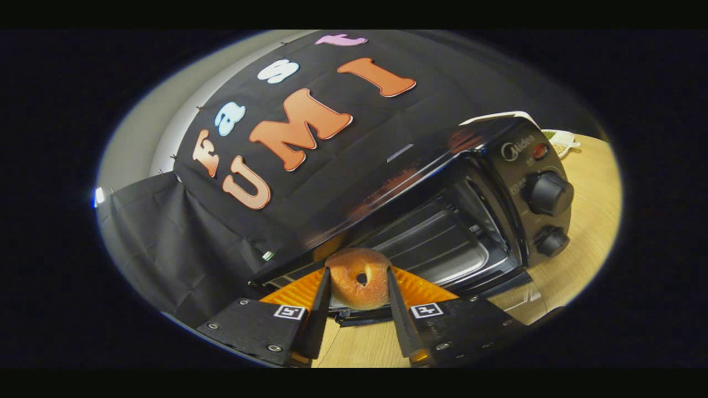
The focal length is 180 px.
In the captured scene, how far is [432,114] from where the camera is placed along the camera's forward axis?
0.546 metres

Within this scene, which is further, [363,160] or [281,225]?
[281,225]

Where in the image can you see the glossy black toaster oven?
(442,188)

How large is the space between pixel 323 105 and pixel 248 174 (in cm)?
51.0

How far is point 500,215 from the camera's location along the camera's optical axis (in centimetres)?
9.9

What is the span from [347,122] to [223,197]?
0.824 m

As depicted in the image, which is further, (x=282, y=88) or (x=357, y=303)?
(x=282, y=88)

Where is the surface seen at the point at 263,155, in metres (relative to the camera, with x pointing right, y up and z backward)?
(-0.429, 0.260, -0.697)

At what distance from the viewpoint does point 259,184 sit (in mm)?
761

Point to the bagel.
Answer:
[360,279]

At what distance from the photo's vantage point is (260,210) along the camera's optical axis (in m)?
0.827

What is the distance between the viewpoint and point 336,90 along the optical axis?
0.547 metres

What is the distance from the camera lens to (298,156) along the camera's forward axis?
26.84 inches

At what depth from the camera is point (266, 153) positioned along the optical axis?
2.269 feet

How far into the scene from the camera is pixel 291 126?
2.061ft

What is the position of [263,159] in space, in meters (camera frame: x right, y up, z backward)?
(-0.431, 0.242, -0.705)

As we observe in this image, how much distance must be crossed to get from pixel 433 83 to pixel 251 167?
0.881 metres

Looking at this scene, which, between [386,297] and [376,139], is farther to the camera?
[376,139]

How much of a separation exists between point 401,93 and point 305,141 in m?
0.427

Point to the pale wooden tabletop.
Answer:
[586,221]
